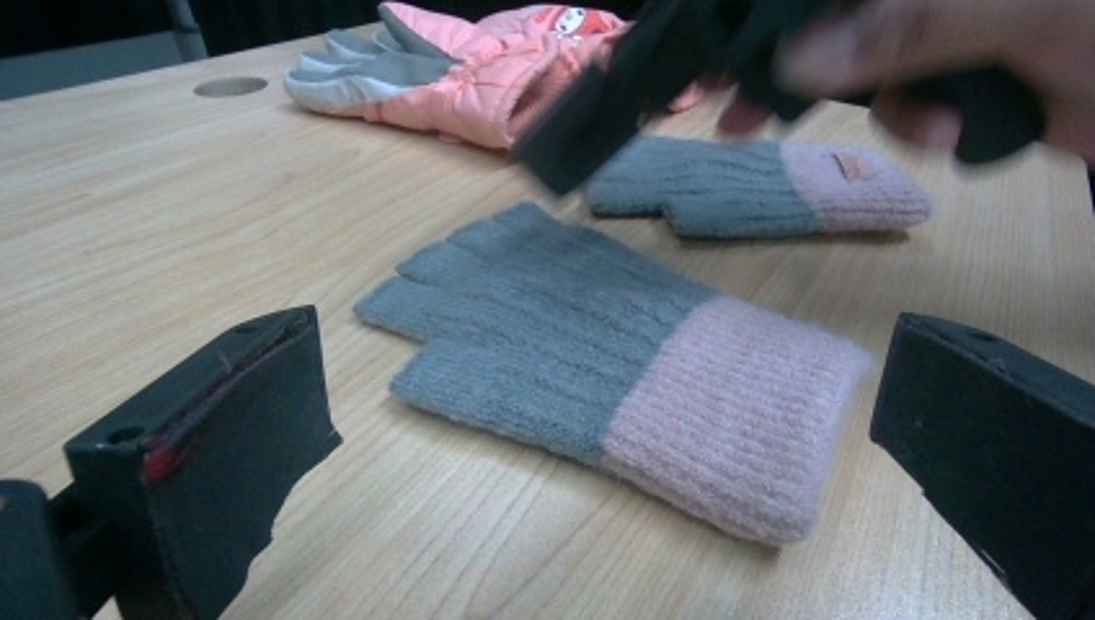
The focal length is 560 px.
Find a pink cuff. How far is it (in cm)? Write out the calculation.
Location: (739, 412)
Endpoints: (642, 382), (831, 451)
Apparent span = √((831 - 642)² + (451 - 382)²) = 201 px
Real span ≈ 5.0 cm
Distance from the camera = focal length · real span / apparent span = 560 · 5.0 / 201 = 13.9 cm
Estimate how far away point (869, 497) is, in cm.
14.8
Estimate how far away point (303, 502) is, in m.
0.143
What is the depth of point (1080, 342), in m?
0.200
